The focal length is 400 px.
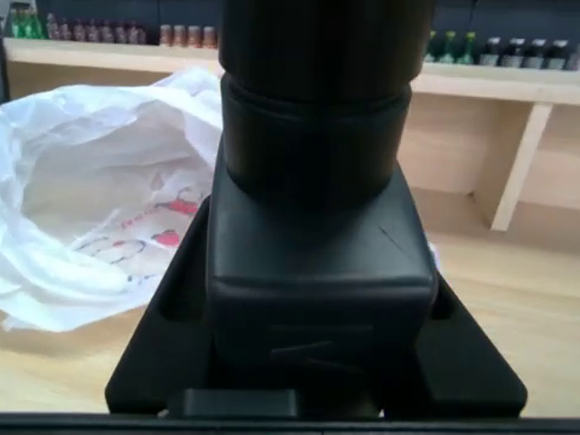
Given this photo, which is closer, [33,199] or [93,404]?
[93,404]

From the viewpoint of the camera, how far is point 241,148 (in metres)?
0.070

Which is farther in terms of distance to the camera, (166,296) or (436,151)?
(436,151)

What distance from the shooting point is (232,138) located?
0.072m

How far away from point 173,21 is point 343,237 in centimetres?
223.8

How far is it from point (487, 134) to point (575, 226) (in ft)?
0.530

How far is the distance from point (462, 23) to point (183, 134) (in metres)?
1.724

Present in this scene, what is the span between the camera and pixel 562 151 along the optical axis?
546 millimetres

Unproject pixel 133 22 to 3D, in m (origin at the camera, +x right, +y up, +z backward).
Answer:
(-0.818, 1.016, -2.003)

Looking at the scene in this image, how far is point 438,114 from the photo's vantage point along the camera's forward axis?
56.7cm

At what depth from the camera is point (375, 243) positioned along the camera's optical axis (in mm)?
67

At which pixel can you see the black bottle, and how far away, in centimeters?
(535, 56), 163.7 centimeters

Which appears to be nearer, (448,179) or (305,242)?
(305,242)

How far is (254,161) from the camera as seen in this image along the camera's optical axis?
0.069m

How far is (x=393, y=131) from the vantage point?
6.9cm

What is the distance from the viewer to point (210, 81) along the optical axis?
0.455m

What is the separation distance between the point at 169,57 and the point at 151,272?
0.291 meters

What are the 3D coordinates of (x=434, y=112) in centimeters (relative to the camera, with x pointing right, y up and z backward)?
(20.0, 14.6, -56.7)
